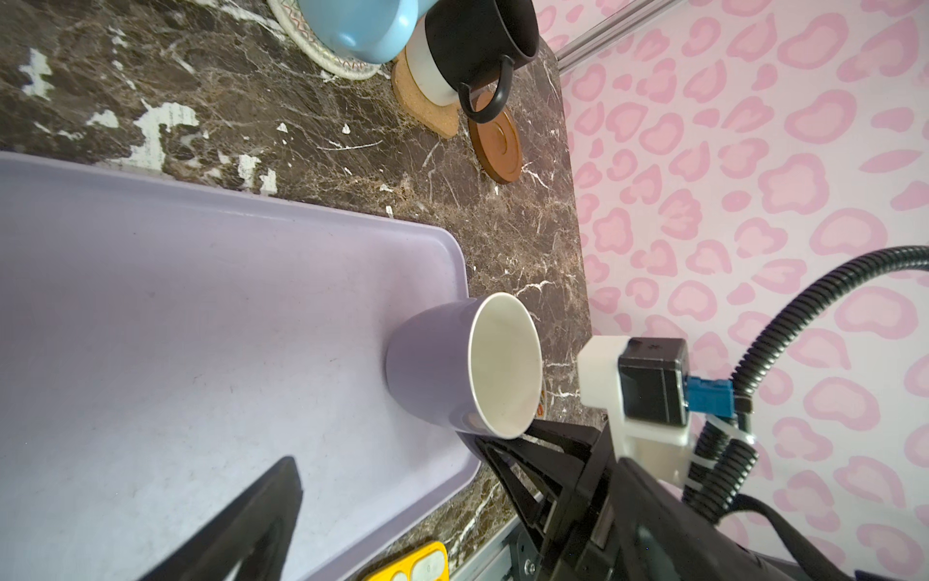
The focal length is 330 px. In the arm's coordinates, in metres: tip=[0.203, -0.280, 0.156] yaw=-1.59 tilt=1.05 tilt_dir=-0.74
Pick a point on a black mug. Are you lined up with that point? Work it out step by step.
Black mug: pixel (475, 39)
Going straight down, the gripper lands at: (255, 430)
Offset right in the picture: about 0.098 m
Offset up in the picture: about 0.280 m
Picture right, in the arm's axes = (cos(yaw), sin(yaw)) = (cos(-1.59), sin(-1.59)) = (-0.019, -1.000)
Picture up, in the arm's axes = (-sin(yaw), cos(yaw)) = (1.000, -0.019)
Move = offset right * picture right + offset up * picture up = 0.098 * (-0.019, -1.000) + 0.280 * (1.000, -0.019) = (0.278, -0.103) m
New position = tip + move = (0.203, -0.280) + (0.278, -0.103) = (0.481, -0.383) m
Length of the move = sqrt(0.278^2 + (-0.103)^2) = 0.296 m
Lined up (within 0.02 m)? 0.296 >= 0.02, so no
